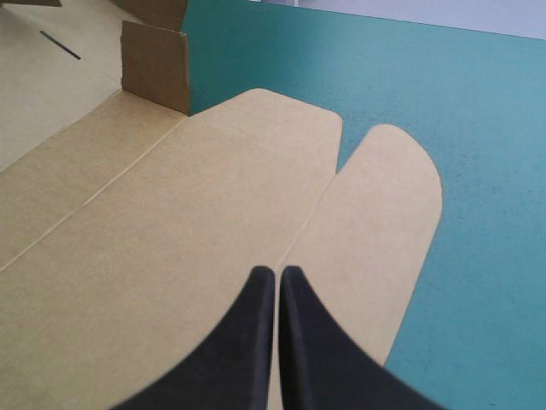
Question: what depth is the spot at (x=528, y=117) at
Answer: Estimated at 49.9 cm.

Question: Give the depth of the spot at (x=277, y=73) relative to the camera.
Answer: The spot at (x=277, y=73) sits about 55.6 cm away.

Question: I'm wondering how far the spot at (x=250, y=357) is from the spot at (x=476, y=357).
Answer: Around 27.4 cm, point to point.

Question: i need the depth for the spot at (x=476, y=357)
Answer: It's 29.1 cm away.

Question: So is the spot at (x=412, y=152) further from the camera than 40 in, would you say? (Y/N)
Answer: N

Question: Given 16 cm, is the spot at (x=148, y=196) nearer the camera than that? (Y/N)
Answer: N

